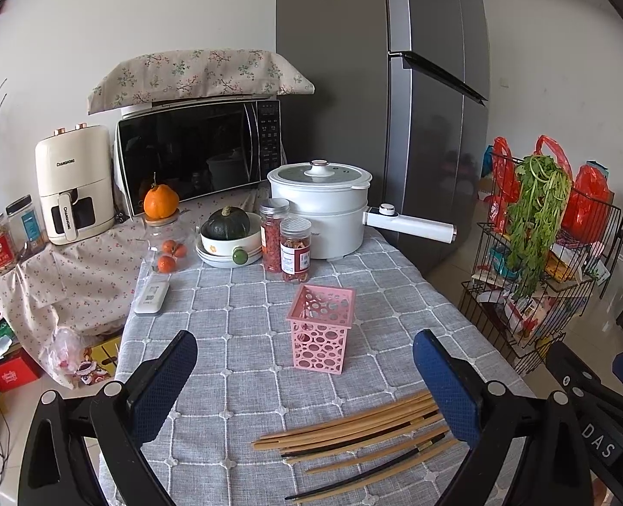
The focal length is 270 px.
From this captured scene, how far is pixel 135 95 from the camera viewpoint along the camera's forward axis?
1.314 ft

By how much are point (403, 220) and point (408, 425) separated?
1.341 feet

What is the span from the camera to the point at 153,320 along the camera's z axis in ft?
1.35

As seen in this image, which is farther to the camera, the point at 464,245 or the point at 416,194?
the point at 464,245

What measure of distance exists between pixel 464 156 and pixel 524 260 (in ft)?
2.28

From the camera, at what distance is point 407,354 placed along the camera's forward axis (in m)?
0.37

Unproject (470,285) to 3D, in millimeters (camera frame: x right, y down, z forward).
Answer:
(446, 88, 648)

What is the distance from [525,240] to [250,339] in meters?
0.51

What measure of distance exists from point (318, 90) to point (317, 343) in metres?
0.80

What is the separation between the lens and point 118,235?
1.858 ft

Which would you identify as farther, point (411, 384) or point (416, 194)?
point (416, 194)

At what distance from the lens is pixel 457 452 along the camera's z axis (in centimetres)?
21.0

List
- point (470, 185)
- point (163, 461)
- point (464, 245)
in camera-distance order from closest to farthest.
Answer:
point (163, 461) < point (470, 185) < point (464, 245)

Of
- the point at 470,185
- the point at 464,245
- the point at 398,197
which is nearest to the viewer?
the point at 398,197

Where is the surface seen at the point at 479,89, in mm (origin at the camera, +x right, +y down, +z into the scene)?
(729, -715, 819)

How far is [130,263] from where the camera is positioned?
1.992ft

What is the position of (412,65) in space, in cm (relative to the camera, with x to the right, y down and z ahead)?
(25.9, -48.0, 52.2)

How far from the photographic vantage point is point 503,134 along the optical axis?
76.07 inches

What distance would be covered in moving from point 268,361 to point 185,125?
55.8 cm

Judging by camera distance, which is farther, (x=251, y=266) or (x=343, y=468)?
(x=251, y=266)

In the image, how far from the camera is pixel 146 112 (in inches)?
18.20

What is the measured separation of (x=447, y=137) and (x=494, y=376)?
0.74 metres

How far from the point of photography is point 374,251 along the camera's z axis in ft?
2.06
